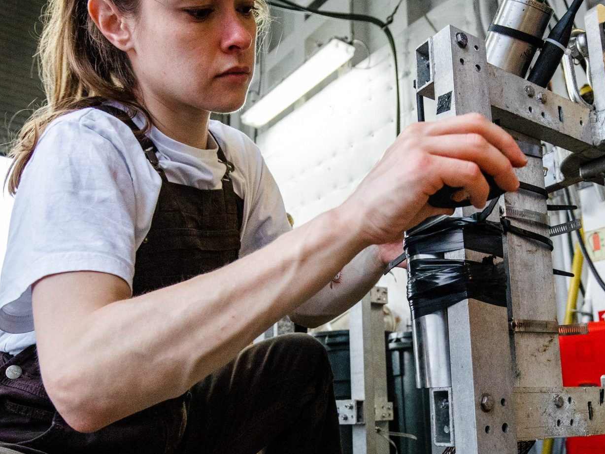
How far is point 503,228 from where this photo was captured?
2.36 ft

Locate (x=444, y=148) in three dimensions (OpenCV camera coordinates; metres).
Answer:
(0.12, -0.07, 0.49)

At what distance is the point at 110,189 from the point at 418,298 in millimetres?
353

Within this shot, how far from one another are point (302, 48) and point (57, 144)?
14.7 feet

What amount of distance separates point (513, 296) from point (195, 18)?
541mm

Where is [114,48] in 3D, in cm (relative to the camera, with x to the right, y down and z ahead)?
(-28, -27, 91)

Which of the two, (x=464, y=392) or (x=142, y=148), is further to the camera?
(x=142, y=148)

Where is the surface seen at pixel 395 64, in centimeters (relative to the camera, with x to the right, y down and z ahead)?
(61, -103, 376)

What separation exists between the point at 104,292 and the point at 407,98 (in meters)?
3.32

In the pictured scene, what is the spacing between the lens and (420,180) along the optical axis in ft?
1.56

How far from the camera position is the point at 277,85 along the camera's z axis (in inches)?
172

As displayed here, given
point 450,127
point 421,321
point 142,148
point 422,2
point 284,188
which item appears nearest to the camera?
point 450,127

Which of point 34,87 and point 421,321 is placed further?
point 34,87

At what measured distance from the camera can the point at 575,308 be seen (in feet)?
8.49

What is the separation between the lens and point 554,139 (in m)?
0.80

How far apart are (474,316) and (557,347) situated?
0.70ft

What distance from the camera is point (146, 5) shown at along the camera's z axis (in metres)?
0.80

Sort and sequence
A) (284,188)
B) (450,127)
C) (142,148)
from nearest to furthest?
(450,127)
(142,148)
(284,188)

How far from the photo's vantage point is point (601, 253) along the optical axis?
8.63 feet

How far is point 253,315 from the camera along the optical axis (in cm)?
51

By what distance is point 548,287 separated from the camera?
75 cm

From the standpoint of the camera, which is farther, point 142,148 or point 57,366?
point 142,148

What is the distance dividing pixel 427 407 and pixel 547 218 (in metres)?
2.07
